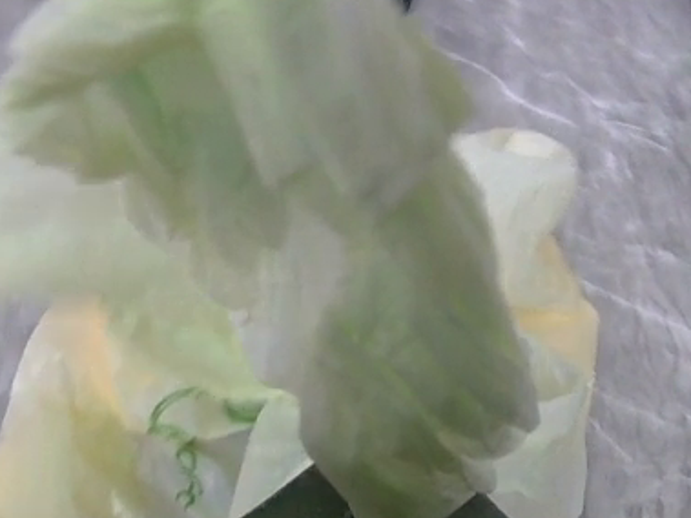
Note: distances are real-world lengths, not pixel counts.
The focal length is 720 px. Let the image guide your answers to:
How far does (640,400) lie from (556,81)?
0.192 metres

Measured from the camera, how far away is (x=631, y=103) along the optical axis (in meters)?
0.403

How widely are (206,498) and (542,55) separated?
1.010 feet

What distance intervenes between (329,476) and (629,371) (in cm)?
27.8

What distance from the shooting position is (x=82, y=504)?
264 millimetres

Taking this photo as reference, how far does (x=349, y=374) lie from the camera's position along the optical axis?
8.3 centimetres

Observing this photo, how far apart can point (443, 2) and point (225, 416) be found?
291mm

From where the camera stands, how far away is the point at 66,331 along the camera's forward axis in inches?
11.55

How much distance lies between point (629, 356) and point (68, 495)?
0.832 feet

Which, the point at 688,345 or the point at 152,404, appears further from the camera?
the point at 688,345

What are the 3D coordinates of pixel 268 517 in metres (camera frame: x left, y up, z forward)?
(0.009, -0.030, 0.083)

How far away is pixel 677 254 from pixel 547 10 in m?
0.174

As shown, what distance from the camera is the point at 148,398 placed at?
0.277 m

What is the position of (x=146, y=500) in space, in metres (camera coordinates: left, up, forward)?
(0.074, -0.090, 0.268)

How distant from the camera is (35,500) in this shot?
10.44 inches

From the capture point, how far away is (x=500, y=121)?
1.309 ft

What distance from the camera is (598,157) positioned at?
387 millimetres

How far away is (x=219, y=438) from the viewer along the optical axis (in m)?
0.273

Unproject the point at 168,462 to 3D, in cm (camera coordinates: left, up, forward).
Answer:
(6.7, -7.8, 27.6)
